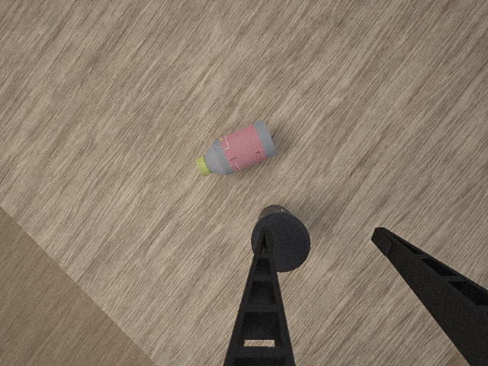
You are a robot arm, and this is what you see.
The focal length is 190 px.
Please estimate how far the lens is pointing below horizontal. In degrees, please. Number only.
82
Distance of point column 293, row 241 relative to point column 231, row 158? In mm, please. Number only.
141
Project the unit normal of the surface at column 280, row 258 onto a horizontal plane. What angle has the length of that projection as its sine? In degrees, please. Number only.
0
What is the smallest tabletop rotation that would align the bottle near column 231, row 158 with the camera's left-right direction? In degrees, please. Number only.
22
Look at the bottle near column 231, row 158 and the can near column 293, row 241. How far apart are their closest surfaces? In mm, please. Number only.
67
